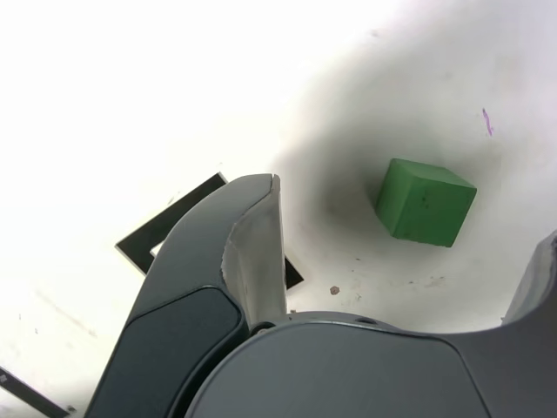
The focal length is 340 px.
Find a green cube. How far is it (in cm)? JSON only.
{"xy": [425, 201], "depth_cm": 19.6}
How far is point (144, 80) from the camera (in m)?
0.203
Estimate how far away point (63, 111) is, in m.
0.209
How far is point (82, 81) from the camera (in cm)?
20.2
